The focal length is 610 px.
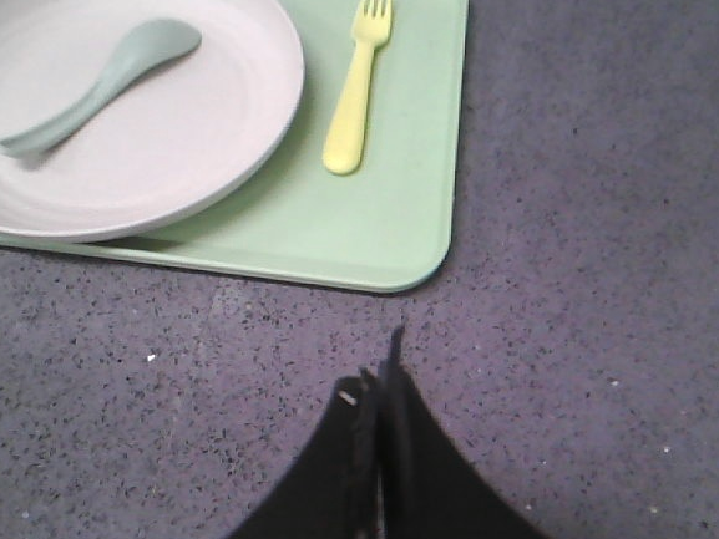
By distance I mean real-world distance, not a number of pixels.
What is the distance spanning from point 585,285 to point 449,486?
0.875 feet

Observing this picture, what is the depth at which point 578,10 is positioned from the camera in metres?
0.438

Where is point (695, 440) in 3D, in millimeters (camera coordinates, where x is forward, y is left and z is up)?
(280, -151, -77)

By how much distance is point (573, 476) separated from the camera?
271 mm

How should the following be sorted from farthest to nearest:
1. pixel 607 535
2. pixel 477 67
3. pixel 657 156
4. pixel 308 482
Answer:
pixel 477 67 → pixel 657 156 → pixel 607 535 → pixel 308 482

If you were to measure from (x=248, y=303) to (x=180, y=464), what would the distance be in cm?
8.2

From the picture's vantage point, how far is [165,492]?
26.6 centimetres

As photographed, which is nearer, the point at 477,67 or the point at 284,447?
the point at 284,447

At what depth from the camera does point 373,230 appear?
334mm

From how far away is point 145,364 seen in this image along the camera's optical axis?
296 mm

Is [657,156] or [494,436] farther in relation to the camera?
[657,156]

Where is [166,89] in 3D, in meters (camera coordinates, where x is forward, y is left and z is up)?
(0.380, 0.120, 0.112)

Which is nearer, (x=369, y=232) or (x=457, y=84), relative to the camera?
(x=369, y=232)

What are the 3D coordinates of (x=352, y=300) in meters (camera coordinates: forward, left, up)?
(0.314, 0.004, -0.016)

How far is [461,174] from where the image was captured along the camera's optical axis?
1.176ft

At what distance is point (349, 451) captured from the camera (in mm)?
86

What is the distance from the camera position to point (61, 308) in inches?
12.21

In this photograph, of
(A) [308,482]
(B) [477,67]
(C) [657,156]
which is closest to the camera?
(A) [308,482]

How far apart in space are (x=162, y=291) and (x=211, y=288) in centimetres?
2.4

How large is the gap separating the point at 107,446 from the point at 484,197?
23.1cm

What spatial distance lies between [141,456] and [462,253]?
18.5 cm

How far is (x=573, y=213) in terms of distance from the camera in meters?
0.345

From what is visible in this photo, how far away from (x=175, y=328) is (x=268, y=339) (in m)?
0.047
